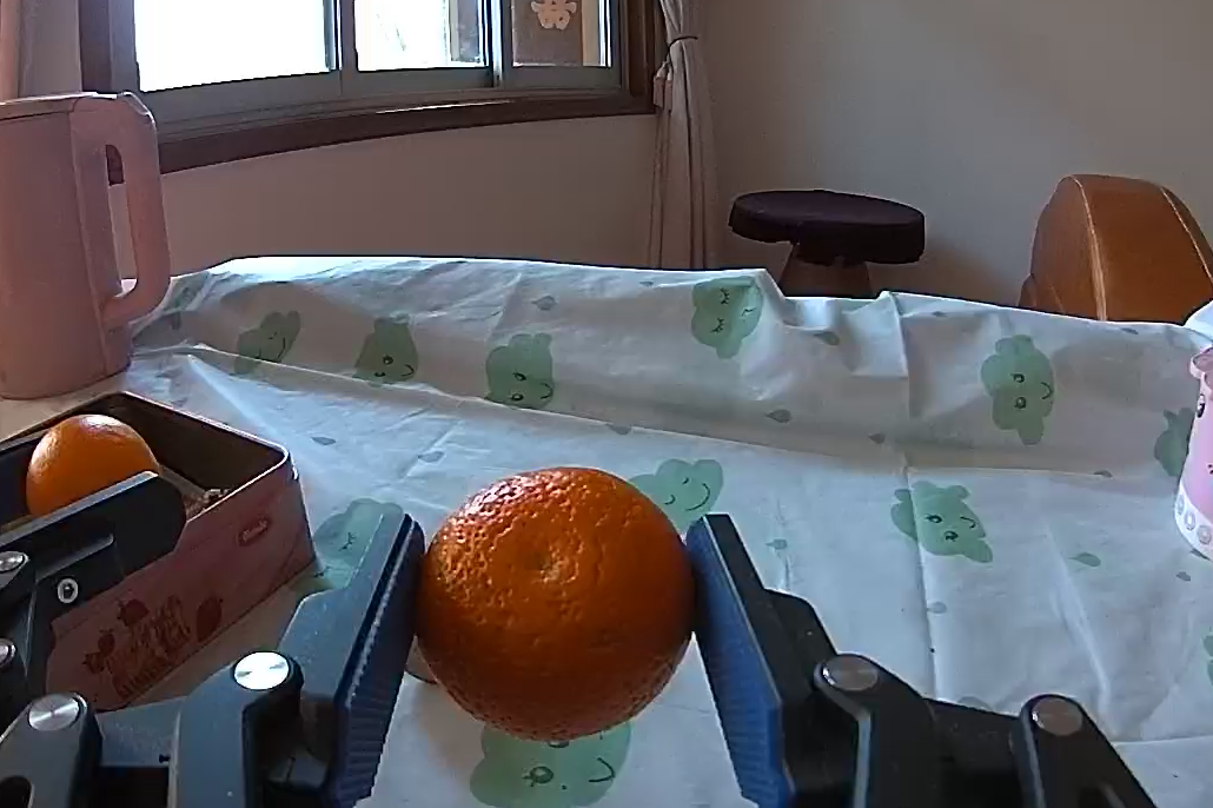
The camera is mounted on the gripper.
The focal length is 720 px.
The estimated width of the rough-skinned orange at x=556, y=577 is 4.2 cm.
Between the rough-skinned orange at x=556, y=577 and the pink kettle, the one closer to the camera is the rough-skinned orange.
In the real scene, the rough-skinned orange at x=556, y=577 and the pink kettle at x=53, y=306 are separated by 49.2 cm, point to point.
